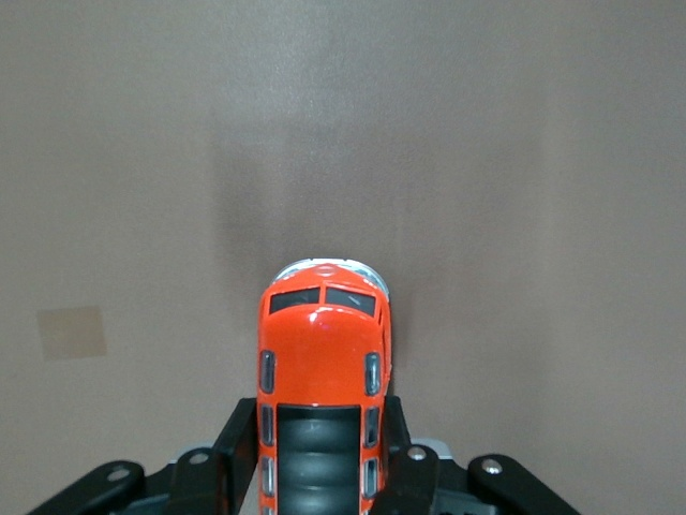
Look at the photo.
distance from camera to the bus at pixel [322, 397]? Tell me briefly.
Answer:
About 13.4 cm.
From where this photo was taken, how far away is pixel [423, 40]? Tell me briefly.
Answer:
17.2 cm or so.
depth from camera for pixel [525, 92]
Tell me briefly.
Answer:
Around 17.3 cm.
